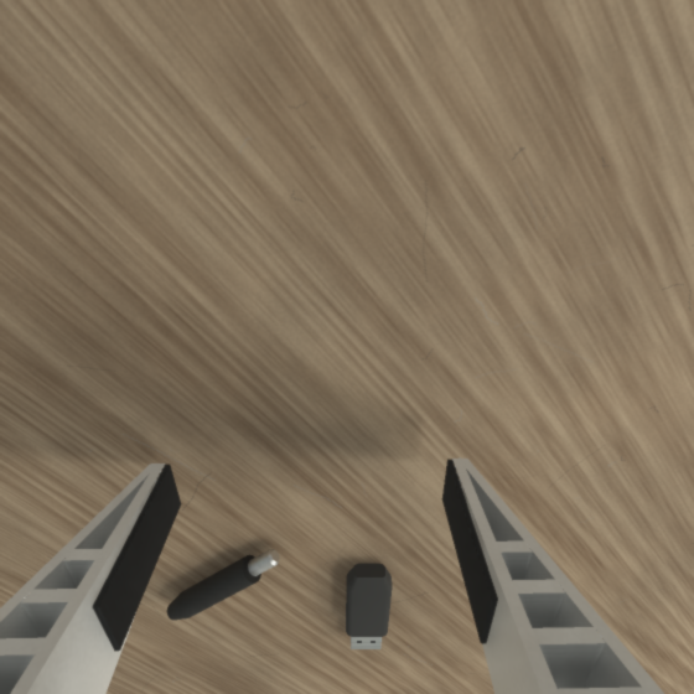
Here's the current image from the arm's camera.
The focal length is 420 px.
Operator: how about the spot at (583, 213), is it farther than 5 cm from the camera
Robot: Yep.
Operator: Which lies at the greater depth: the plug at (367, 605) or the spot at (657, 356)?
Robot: plug at (367, 605)
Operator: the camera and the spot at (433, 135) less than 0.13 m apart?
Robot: Yep.
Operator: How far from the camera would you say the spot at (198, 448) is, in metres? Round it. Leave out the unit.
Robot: 0.13
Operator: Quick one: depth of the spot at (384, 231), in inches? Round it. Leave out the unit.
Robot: 4
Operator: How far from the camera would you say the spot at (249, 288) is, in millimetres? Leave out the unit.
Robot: 102
